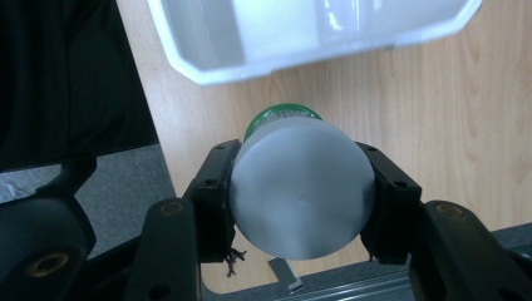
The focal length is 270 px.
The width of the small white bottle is 42 millimetres.
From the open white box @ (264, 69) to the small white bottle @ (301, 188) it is 216 millimetres.
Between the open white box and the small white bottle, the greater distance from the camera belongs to the open white box.
